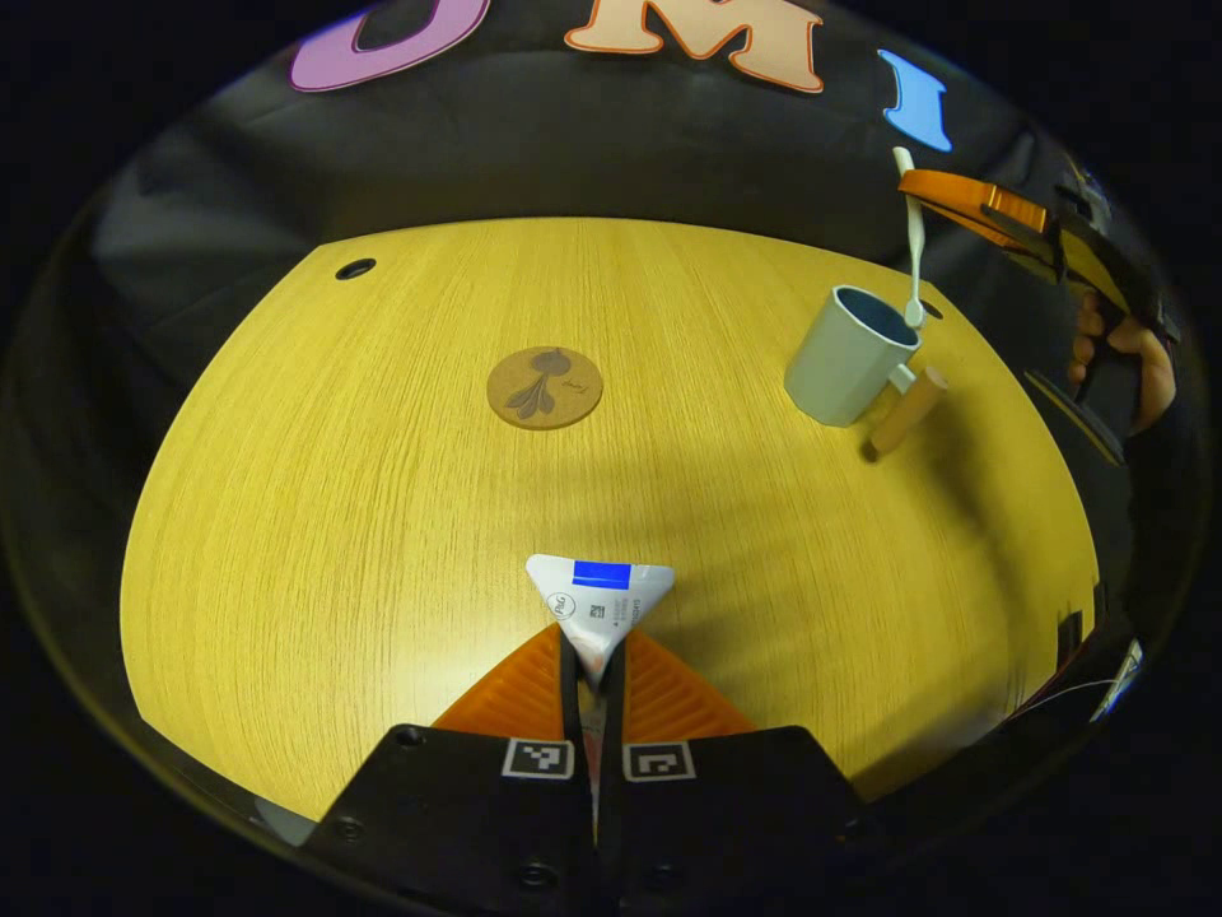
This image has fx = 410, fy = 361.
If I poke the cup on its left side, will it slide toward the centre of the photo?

No.

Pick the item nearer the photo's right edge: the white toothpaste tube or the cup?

The cup.

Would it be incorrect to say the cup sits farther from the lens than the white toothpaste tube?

No.

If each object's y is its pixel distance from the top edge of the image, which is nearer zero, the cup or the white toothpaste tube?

The cup.

